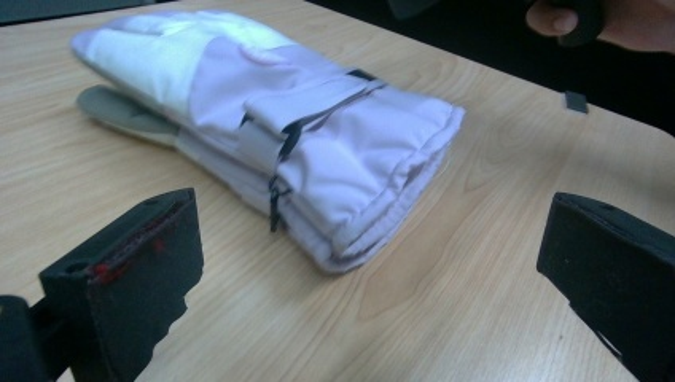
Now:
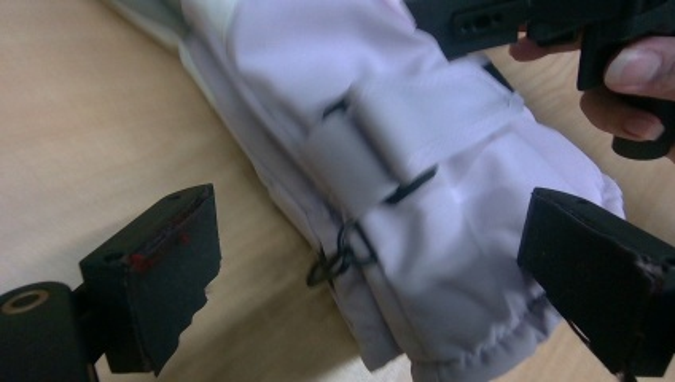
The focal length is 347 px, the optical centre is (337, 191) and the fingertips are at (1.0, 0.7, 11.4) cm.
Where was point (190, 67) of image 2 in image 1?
[183, 149]
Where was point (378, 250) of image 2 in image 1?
[290, 184]
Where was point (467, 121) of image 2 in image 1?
[324, 99]
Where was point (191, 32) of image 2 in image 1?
[178, 128]
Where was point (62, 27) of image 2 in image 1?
[108, 155]
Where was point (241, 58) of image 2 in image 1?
[197, 121]
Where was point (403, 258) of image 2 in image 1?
[301, 180]
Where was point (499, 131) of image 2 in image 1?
[352, 98]
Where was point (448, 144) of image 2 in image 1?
[306, 111]
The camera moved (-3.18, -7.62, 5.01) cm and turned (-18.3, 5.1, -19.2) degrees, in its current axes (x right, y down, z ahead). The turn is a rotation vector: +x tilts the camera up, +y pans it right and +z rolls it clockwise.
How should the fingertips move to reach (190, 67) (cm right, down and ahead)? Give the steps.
Same point in image 1: (183, 149)
Lens distortion: small
Corrected for the turn = (183, 149) rotated by (18.3, -5.1, 19.2) degrees = (169, -41)
Parallax in y = -41 - 67 = -108 px
Pixels from centre = -41 - 191 = -232 px
Depth = (focal length × move down - pixels from centre × move ahead) / parallax = (347 × (-7.62) - (-232) × 5.01) / (-108) = (-2644.14 - (-1162.32)) / (-108) = -1481.82 / (-108) = 13.7 cm
Right of the camera = (x - centre x) × depth / focal length = (190 - 337) × 13.7 / 347 = -5.8 cm
Down from the camera = (y - centre y) × depth / focal length = (67 - 191) × 13.7 / 347 = -4.9 cm
From the fingertips = (right, down, depth) - fingertips = (-5.8, -4.9, 13.7) - (1.0, 0.7, 11.4) = (-6.8, -5.6, 2.3) cm
Is that point where the fingertips would close? no
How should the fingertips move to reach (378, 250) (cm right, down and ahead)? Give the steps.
Same point in image 1: (290, 184)
Lens distortion: small
Corrected for the turn = (290, 184) rotated by (18.3, -5.1, 19.2) degrees = (279, 47)
Parallax in y = 47 - 250 = -203 px
Pixels from centre = 47 - 191 = -144 px
Depth = (focal length × move down - pixels from centre × move ahead) / parallax = (347 × (-7.62) - (-144) × 5.01) / (-203) = (-2644.14 - (-721.44)) / (-203) = -1922.7 / (-203) = 9.5 cm
Right of the camera = (x - centre x) × depth / focal length = (378 - 337) × 9.5 / 347 = 1.1 cm
Down from the camera = (y - centre y) × depth / focal length = (250 - 191) × 9.5 / 347 = 1.6 cm
From the fingertips = (right, down, depth) - fingertips = (1.1, 1.6, 9.5) - (1.0, 0.7, 11.4) = (0.1, 0.9, -1.9) cm
Is that point where the fingertips would close? yes
